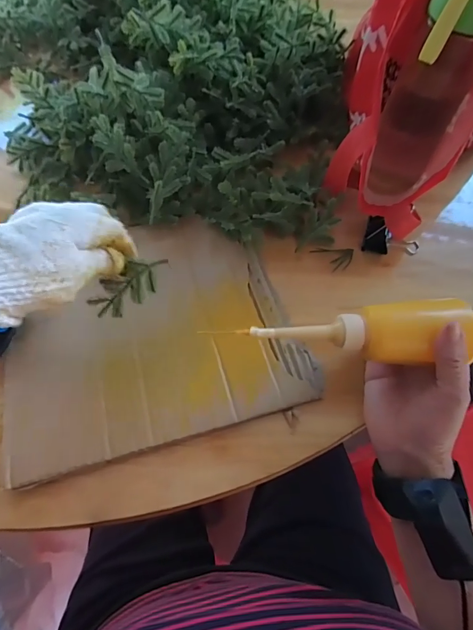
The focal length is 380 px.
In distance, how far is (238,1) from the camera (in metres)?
0.506

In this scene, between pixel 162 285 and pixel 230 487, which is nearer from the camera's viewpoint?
pixel 230 487

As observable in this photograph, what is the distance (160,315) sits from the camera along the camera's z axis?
38.5 centimetres

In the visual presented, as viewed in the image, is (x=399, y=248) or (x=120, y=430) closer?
(x=120, y=430)

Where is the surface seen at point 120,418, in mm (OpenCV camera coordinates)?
(-103, 92, 332)

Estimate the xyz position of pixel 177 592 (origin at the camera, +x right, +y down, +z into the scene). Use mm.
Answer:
(-56, 261, 354)

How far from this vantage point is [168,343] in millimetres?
372

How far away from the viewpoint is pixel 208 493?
317 mm

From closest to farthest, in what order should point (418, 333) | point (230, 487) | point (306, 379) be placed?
point (418, 333)
point (230, 487)
point (306, 379)

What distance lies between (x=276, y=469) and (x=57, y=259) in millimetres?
241

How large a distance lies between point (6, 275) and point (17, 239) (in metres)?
0.025

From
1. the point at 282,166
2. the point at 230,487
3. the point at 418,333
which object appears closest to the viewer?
the point at 418,333

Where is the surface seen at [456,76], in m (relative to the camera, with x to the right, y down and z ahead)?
(0.210, -0.228, 0.362)

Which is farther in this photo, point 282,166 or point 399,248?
point 282,166

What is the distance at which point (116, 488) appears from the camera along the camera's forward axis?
0.316m

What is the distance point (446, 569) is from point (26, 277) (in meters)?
0.342

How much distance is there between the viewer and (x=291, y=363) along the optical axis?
362 millimetres

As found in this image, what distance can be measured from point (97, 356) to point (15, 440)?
9.7cm

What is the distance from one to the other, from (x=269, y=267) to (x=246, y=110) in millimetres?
203

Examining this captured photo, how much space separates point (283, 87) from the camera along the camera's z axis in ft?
1.611

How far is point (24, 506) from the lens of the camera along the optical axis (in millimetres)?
304

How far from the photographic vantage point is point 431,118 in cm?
40.3

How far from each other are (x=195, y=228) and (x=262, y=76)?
8.74 inches
